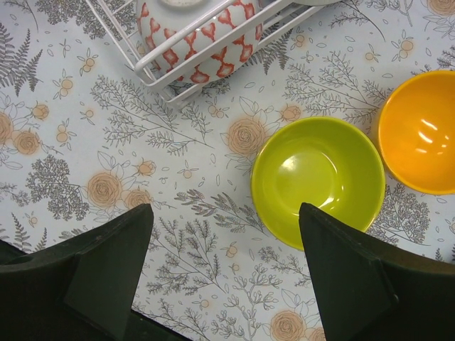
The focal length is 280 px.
Out of the orange bowl at x=416, y=133 and the pink lattice-patterned bowl at x=161, y=18, the one positioned closer to the gripper's fingertips is the pink lattice-patterned bowl.
If the robot picked up the orange bowl at x=416, y=133, it would carry it to the smooth lime-yellow bowl at x=320, y=161 by moving it to the left in the frame.
For the smooth lime-yellow bowl at x=320, y=161 versus the pink lattice-patterned bowl at x=161, y=18 in the camera frame, the vertical direction is down.
